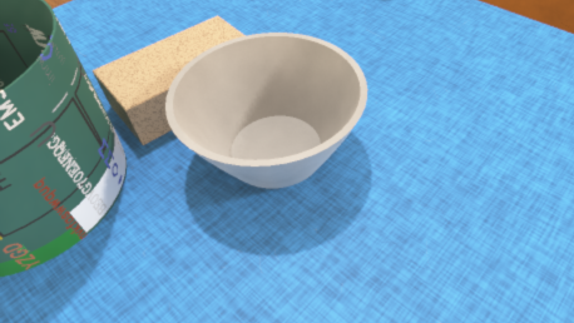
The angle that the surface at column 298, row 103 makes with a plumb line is 28°.
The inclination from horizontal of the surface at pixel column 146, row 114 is 90°.
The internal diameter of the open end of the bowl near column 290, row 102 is 11.8 cm.
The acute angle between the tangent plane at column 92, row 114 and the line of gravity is 1°.
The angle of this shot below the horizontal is 50°.
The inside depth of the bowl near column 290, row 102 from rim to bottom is 5.5 cm.
